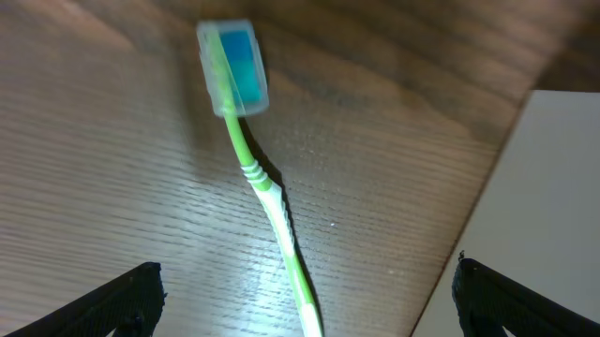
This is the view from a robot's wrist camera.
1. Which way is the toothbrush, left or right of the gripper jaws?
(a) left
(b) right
a
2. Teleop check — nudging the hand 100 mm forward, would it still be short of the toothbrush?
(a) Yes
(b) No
b
